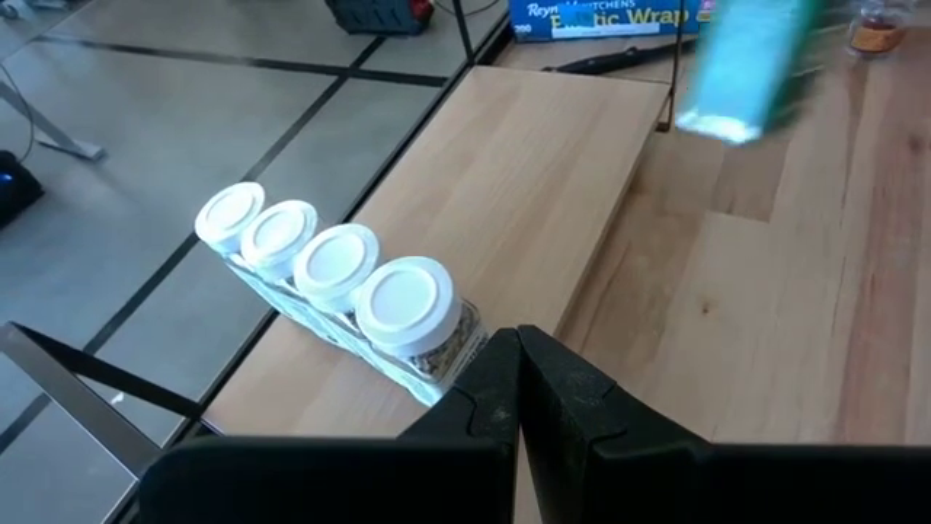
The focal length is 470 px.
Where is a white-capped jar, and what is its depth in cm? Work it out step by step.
Pixel: (418, 322)
Opposite edges: (382, 353), (457, 296)
Apparent size = √((457 − 382)² + (353 − 296)²) = 94 px
True size ≈ 3.9 cm
Depth = focal length × true size ÷ apparent size = 470 × 3.9 ÷ 94 = 19.5 cm
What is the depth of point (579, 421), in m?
0.062
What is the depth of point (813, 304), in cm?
30.6
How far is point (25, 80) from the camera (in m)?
3.265
